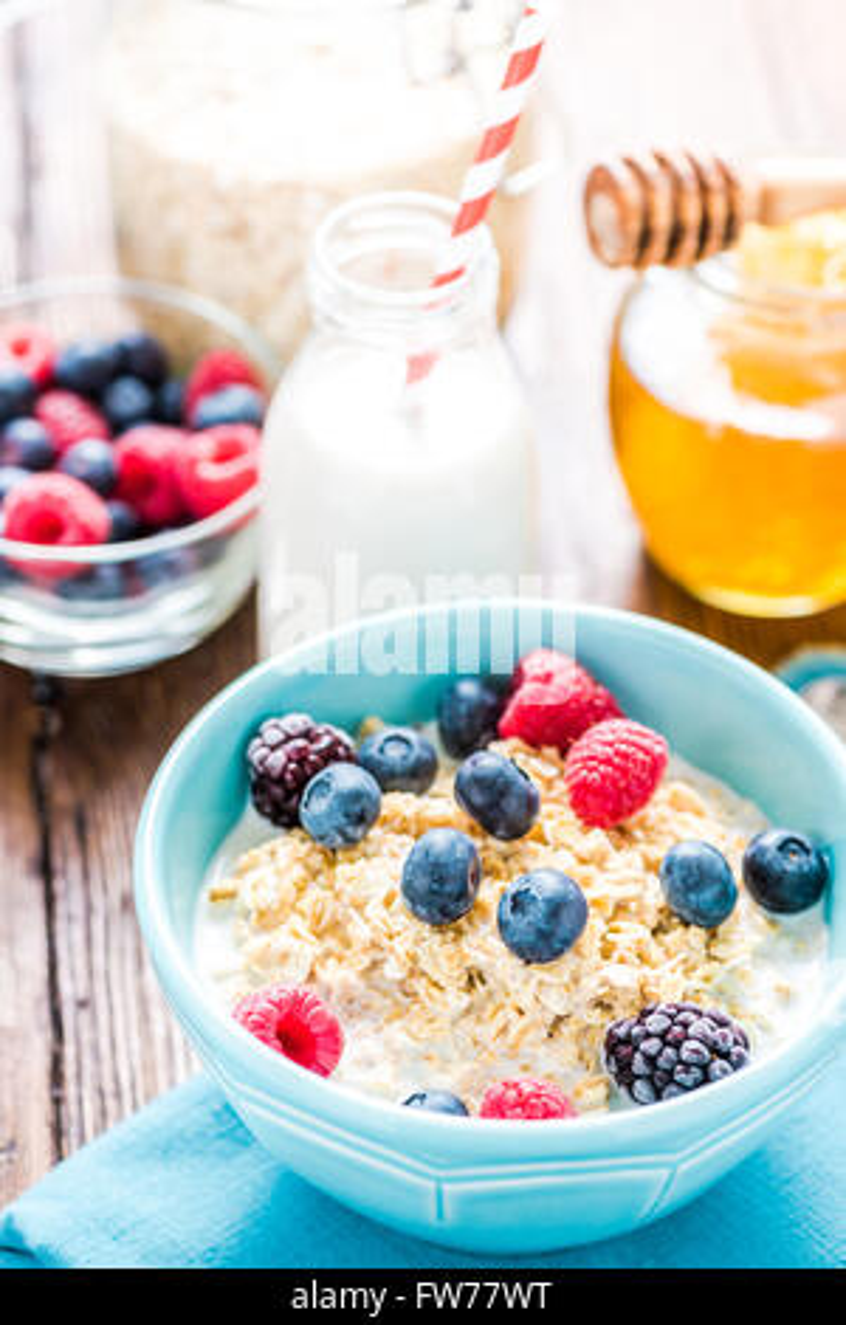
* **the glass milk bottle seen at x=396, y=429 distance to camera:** 57 centimetres
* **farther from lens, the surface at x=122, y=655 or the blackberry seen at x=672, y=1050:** the surface at x=122, y=655
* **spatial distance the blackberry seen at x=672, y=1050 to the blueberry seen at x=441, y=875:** 5 centimetres
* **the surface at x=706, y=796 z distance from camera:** 53 centimetres
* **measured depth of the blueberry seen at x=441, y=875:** 48 centimetres
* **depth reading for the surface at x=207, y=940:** 50 centimetres
